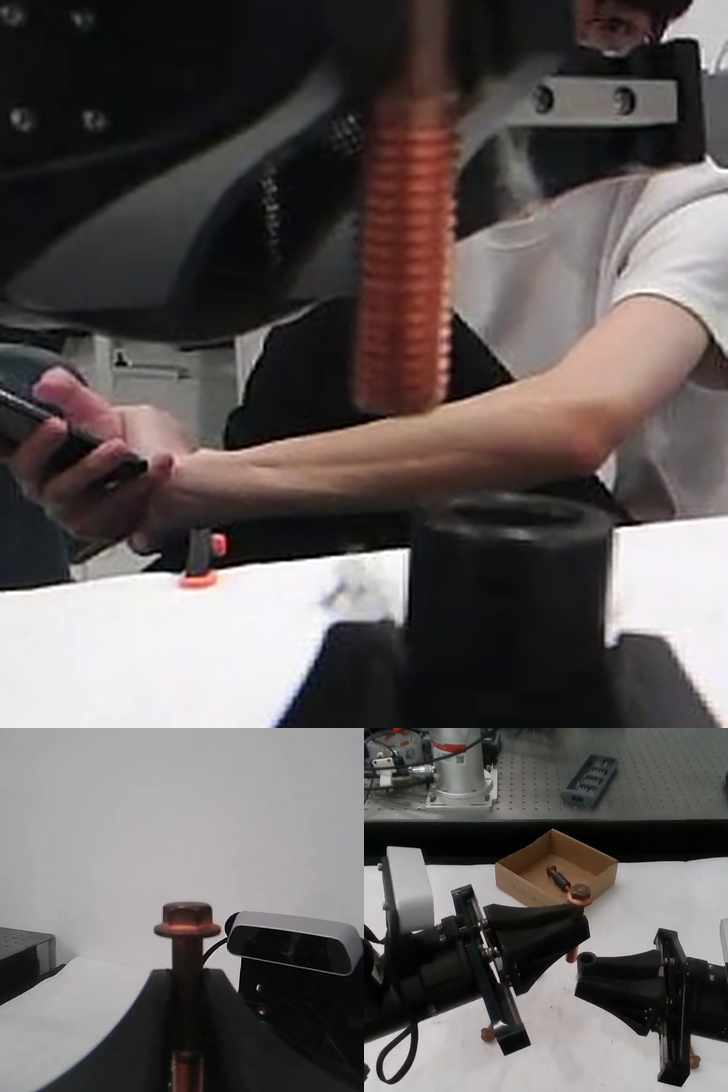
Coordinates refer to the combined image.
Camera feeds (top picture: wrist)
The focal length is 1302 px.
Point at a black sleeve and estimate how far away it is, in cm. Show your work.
Position in the image: (506, 598)
Edge pixels: (405, 703), (606, 721)
Apparent size = sqrt((606 - 405)^2 + (721 - 703)^2) = 202 px
Actual size ≈ 1.6 cm
Distance from the camera = focal length * actual size / apparent size = 1302 * 1.6 / 202 = 10.3 cm
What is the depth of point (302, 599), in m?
0.645
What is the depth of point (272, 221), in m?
0.139
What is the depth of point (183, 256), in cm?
13.6
